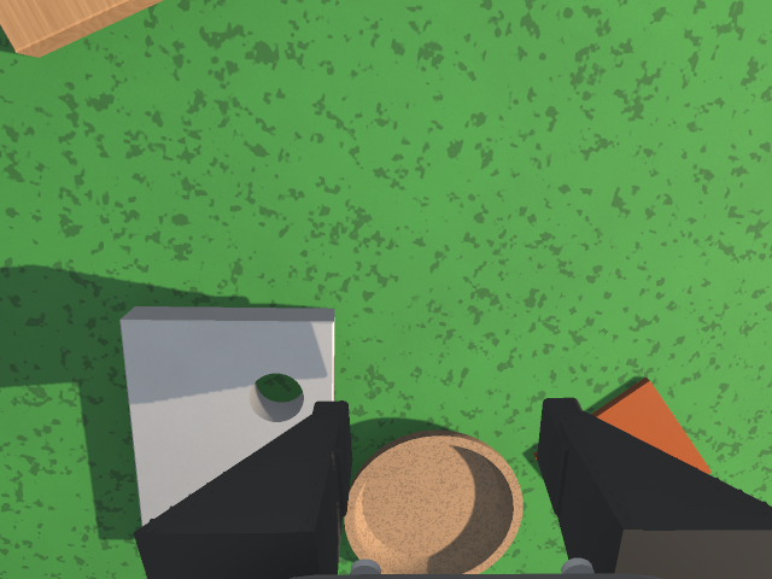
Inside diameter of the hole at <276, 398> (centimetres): 1.8 cm
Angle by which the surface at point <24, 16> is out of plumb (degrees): 90 degrees
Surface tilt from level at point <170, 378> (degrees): 0 degrees
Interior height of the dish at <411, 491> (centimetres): 0.9 cm
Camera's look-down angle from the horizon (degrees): 73 degrees
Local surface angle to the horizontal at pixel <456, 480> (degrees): 0 degrees
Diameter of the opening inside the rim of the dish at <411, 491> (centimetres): 5.9 cm
